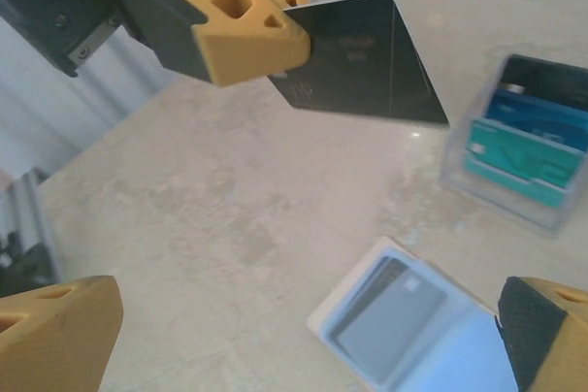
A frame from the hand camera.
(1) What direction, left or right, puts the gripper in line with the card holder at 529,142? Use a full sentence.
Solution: With the gripper as reference, the card holder at 529,142 sits to the right.
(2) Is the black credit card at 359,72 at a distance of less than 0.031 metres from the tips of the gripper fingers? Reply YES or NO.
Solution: NO
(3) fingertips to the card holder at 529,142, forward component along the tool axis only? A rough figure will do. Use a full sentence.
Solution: Projected onto the approach axis, the distance from the fingertips to the card holder at 529,142 comes to 0.22 metres.
